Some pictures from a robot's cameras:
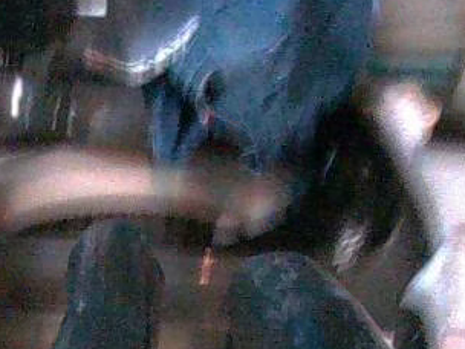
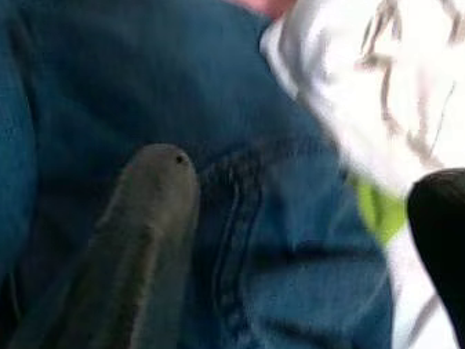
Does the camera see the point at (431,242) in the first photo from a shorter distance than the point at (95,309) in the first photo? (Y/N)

N

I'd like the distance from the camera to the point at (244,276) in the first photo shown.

0.104 metres

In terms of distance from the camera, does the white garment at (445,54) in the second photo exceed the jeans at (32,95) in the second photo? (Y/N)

Y

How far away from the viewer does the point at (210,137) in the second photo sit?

0.177 metres

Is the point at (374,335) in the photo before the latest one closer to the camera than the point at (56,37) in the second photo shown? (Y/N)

Y

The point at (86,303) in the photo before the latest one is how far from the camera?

0.077 metres

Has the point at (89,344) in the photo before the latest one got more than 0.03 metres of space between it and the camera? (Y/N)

Y

